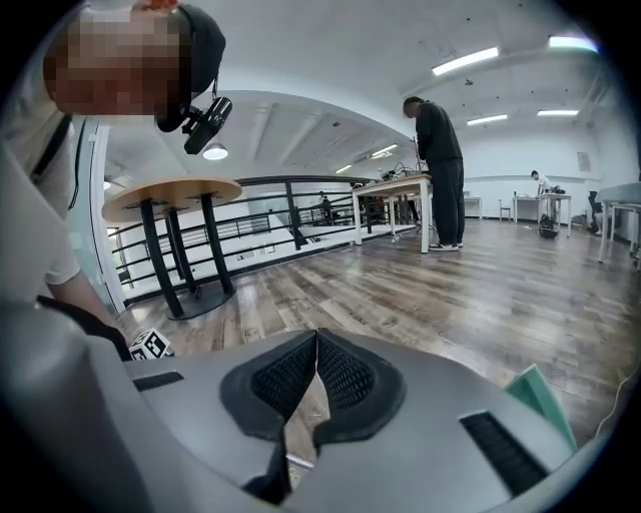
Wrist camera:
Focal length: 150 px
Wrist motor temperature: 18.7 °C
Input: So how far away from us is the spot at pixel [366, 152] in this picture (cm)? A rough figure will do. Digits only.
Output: 566
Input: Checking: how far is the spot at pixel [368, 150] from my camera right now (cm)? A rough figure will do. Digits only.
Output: 554
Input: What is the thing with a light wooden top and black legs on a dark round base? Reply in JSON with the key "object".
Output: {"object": "round table"}
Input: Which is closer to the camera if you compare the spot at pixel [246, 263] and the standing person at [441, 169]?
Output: standing person at [441, 169]
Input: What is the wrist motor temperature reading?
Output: 18.7 °C
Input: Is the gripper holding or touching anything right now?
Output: No, the gripper's jaws don't appear to be holding anything.
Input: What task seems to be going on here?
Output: It isn't clear, but someone seems to be handling the gripper close to the floor without grasping anything yet.
